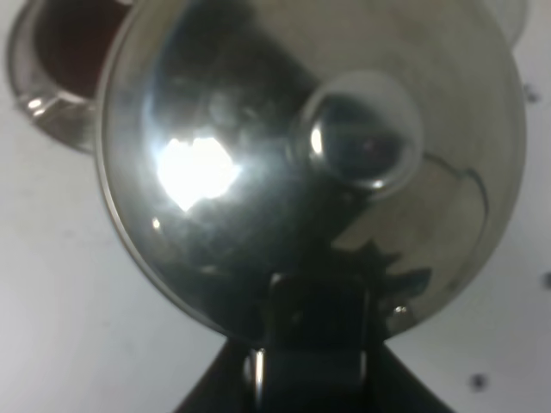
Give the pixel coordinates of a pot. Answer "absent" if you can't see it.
(60, 60)
